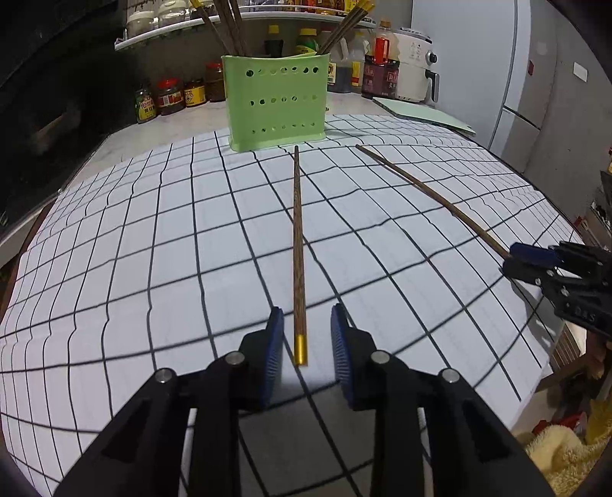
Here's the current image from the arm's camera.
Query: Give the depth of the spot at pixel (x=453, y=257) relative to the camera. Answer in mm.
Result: 165
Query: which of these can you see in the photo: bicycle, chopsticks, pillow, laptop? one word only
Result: chopsticks
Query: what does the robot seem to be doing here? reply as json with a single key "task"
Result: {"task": "picking up chopsticks from the table and putting them in the green holder"}
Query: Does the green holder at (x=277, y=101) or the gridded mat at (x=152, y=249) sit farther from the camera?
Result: green holder
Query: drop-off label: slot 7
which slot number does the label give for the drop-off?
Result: slot 7
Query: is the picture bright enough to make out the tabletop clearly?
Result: yes, it's well lit
